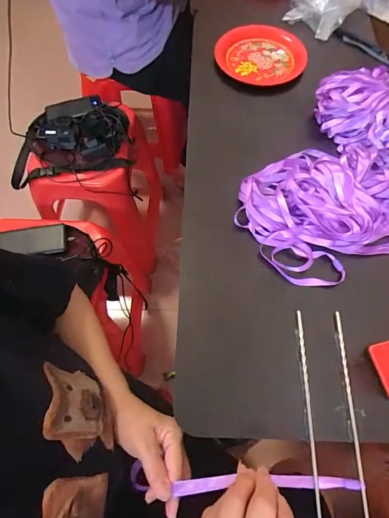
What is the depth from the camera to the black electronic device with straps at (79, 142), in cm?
93.8
